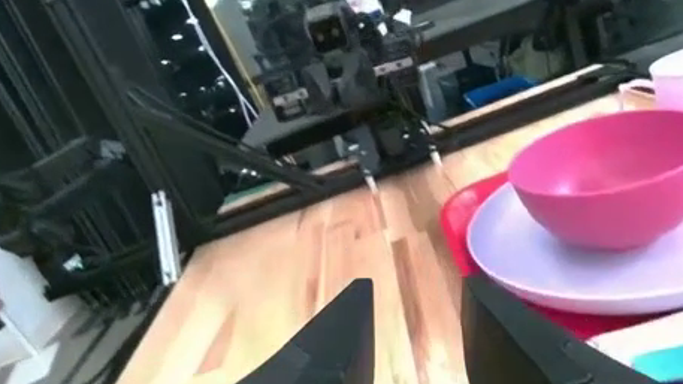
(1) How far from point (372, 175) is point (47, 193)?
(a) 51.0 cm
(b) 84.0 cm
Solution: a
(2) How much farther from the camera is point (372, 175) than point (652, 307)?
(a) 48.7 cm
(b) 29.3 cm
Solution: a
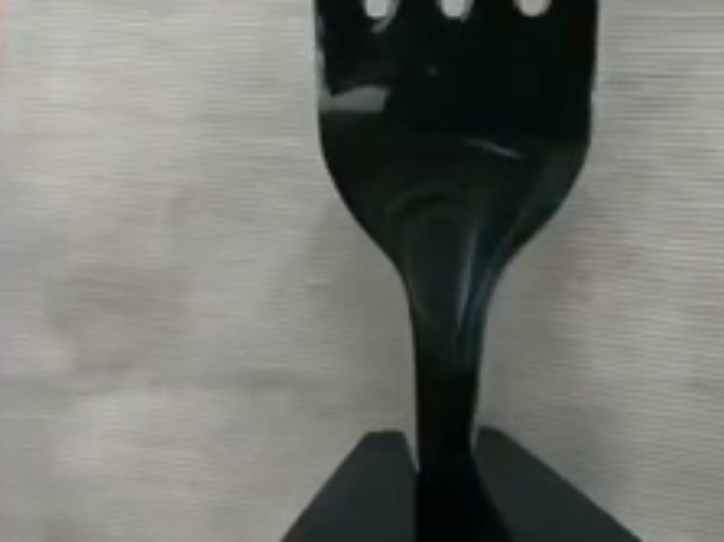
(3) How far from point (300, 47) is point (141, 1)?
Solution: 2.5 cm
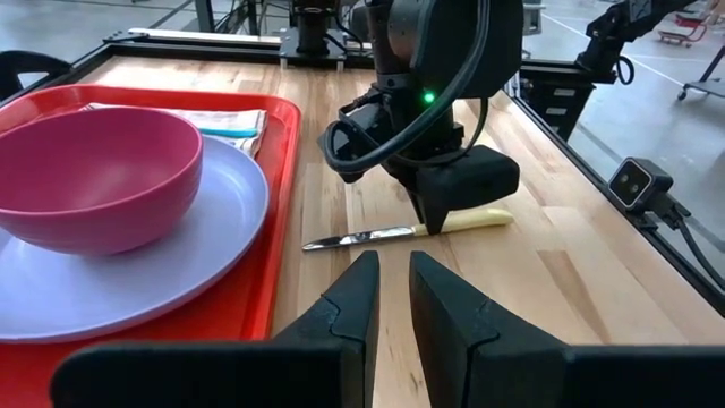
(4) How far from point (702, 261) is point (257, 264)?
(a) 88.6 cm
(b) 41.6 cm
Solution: b
